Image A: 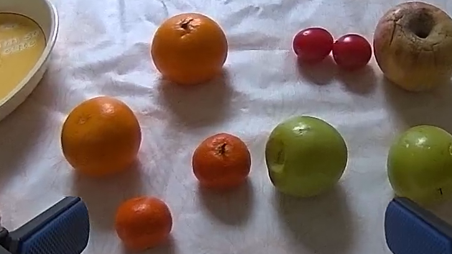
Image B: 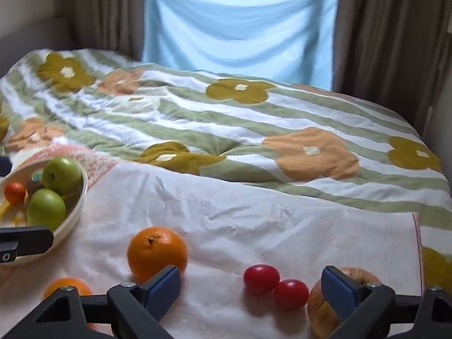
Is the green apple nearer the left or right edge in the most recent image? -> left
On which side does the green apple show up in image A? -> right
